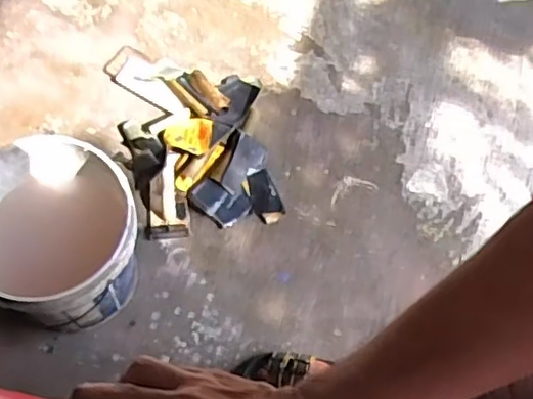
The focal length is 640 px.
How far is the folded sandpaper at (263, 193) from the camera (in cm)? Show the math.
Opposite edges: (252, 172), (275, 223)
True size ~ 12.5 cm
Size in the image = sqrt((275 - 252)**2 + (223 - 172)**2) = 56 px
Distance = focal length * true size / size in the image = 640 * 12.5 / 56 = 142.9 cm
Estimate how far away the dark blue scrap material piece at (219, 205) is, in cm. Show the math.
Opposite edges: (201, 180), (248, 214)
True size ~ 13.0 cm
Size in the image = sqrt((248 - 201)**2 + (214 - 180)**2) = 58 px
Distance = focal length * true size / size in the image = 640 * 13.0 / 58 = 143.4 cm
